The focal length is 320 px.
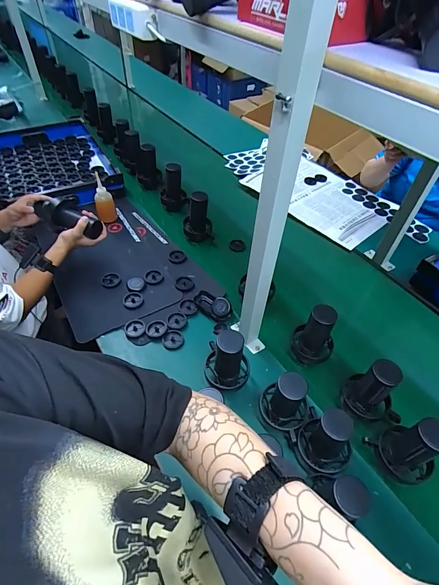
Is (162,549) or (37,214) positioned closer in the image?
(162,549)

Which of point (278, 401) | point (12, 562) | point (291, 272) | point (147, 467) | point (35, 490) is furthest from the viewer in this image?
point (291, 272)

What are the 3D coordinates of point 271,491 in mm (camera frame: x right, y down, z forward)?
(38, 147, 237)

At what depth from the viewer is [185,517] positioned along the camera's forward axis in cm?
29.6

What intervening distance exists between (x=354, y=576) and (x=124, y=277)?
0.864m

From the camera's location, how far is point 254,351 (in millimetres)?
798

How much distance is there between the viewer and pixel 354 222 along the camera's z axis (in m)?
1.195

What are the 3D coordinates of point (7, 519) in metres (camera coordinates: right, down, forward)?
(-0.114, 0.121, 0.172)

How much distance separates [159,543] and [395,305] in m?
0.988

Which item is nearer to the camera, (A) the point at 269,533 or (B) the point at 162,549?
(A) the point at 269,533

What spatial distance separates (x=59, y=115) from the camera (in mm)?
1860

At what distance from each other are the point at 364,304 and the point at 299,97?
85.4 cm

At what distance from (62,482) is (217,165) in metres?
1.530

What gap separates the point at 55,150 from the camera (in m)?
1.456

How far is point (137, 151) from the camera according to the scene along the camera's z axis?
127.9 centimetres

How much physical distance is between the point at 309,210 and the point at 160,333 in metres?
0.766

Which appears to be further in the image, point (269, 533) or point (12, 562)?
point (269, 533)

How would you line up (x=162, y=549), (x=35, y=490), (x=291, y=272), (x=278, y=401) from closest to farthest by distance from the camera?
(x=35, y=490)
(x=162, y=549)
(x=278, y=401)
(x=291, y=272)

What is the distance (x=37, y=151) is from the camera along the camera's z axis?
4.708ft

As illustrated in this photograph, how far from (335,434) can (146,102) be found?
2.184 m

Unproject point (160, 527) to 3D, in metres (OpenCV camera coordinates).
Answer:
(-0.051, 0.202, 0.276)

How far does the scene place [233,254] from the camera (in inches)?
42.29

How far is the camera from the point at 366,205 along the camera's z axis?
4.201 feet
